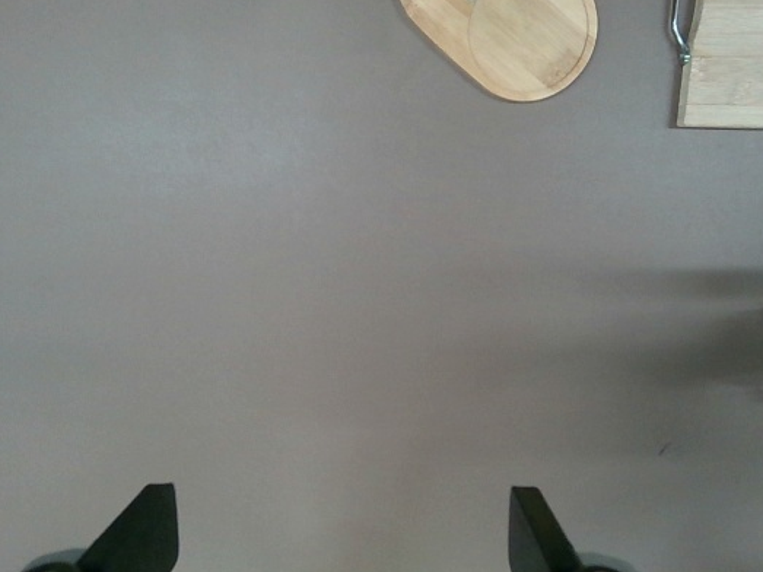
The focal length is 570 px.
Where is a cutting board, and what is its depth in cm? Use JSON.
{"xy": [524, 35], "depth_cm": 56.2}
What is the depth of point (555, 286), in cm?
61.8
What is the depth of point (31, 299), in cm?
64.2
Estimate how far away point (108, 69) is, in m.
0.592
